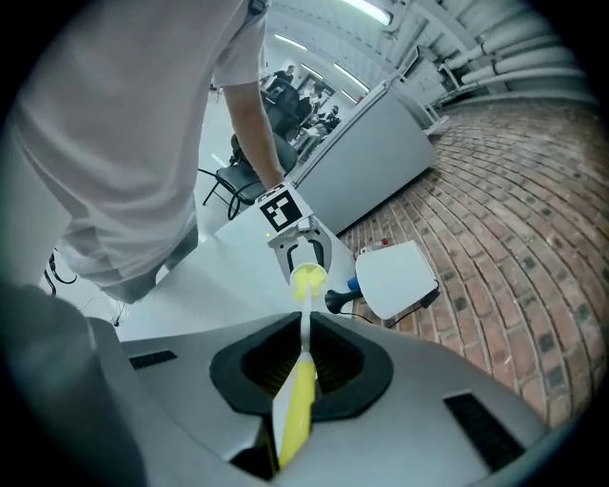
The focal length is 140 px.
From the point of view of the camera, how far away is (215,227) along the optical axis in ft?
3.635

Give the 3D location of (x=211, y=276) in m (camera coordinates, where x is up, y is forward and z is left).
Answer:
(-0.087, 0.323, 0.241)

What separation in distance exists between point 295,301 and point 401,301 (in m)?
0.308

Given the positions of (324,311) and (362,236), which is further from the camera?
(362,236)

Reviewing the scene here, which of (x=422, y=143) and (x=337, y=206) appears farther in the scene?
(x=337, y=206)

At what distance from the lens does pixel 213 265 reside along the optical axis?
0.339 m

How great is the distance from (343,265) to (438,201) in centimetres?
58.9

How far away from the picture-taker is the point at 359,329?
0.241 ft

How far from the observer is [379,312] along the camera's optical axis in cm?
33.8

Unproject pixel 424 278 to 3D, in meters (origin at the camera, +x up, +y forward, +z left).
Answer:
(-0.086, 0.280, -0.279)

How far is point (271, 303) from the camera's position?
39.1cm

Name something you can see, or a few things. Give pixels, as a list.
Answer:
- cup [307, 281]

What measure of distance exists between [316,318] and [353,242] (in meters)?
0.969

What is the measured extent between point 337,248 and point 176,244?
0.684 m

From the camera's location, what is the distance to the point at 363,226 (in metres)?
1.037

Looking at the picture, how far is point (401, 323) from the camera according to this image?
386 mm

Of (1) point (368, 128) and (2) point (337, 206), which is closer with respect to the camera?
(1) point (368, 128)

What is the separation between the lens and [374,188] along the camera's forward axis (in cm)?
86.2
